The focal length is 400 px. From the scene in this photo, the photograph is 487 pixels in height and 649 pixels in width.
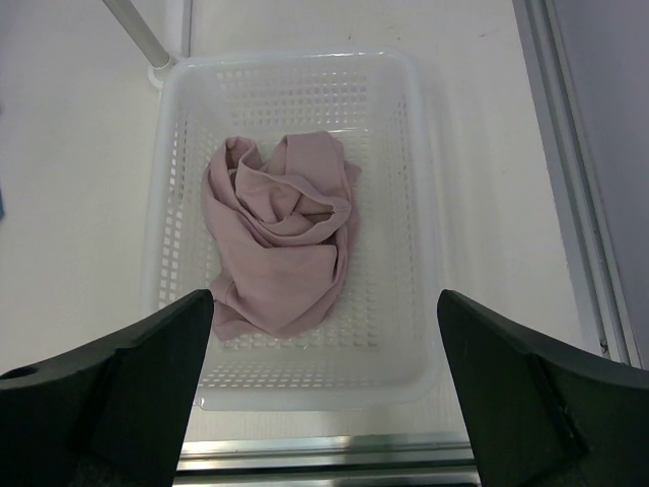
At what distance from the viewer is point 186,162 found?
0.418 meters

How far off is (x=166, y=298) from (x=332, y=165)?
0.681 feet

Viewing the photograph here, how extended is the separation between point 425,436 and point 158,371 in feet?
1.236

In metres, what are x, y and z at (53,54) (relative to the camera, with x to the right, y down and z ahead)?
(-0.389, -0.273, 0.555)

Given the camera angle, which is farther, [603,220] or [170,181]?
[603,220]

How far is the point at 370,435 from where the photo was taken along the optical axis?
1.354 ft

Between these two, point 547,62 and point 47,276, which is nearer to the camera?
point 47,276

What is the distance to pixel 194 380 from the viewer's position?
13.1 centimetres

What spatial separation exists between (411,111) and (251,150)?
0.170m

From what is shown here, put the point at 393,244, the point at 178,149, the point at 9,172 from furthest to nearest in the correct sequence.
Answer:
the point at 9,172, the point at 393,244, the point at 178,149

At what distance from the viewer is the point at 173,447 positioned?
0.113m

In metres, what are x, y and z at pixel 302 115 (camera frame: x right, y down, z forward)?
(-0.031, -0.157, 0.470)

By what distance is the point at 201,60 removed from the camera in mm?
413

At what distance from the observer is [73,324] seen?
1.504 ft

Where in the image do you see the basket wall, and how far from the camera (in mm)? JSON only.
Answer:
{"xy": [294, 63], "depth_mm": 412}

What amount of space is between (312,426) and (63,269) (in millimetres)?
349

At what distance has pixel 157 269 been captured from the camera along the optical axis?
0.366 metres

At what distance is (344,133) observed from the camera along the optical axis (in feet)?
1.605
